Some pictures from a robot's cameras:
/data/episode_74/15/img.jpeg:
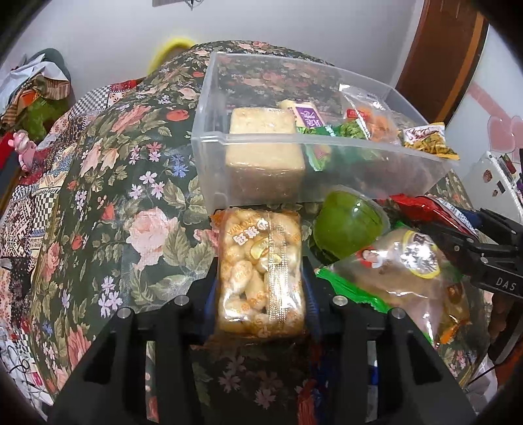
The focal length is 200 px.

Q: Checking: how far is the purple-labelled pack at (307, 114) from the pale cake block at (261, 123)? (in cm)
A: 7.4
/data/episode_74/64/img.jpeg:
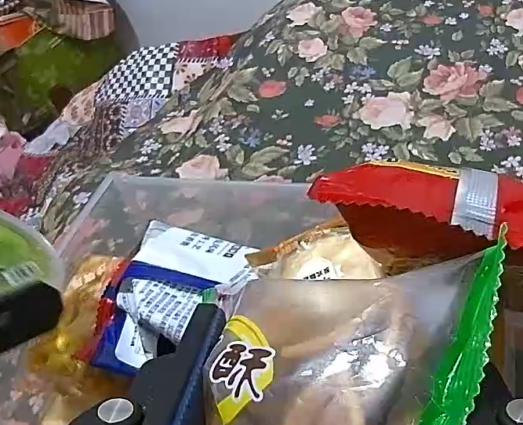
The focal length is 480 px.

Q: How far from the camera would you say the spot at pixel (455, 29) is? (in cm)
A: 48.0
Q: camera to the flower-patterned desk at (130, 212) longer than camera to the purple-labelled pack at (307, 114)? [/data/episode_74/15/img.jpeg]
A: no
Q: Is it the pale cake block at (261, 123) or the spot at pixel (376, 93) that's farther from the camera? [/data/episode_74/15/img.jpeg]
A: spot at pixel (376, 93)
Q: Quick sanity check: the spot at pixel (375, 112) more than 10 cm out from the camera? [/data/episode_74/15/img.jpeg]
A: yes
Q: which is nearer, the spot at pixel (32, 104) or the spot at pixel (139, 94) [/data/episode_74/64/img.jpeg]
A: spot at pixel (139, 94)
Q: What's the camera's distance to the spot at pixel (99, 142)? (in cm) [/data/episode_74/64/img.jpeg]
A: 107.8
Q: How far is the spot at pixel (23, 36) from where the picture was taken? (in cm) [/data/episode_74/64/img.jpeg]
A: 143.0
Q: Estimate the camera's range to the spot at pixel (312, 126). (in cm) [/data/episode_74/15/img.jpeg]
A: 18.4
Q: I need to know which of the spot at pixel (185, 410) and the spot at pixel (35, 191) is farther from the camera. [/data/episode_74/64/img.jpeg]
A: spot at pixel (35, 191)
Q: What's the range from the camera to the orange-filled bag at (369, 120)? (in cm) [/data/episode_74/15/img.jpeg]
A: 16.4
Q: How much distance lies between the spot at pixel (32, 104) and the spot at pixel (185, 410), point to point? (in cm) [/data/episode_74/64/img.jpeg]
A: 166.1
